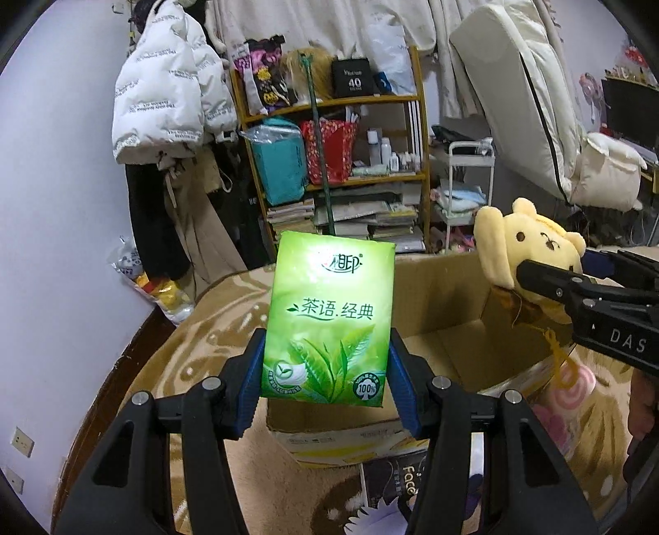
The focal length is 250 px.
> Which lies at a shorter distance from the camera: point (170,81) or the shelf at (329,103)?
Point (170,81) is in front.
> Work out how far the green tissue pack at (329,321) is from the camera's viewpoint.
About 97 mm from the camera.
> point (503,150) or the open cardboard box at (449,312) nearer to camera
Pretty sure it's the open cardboard box at (449,312).
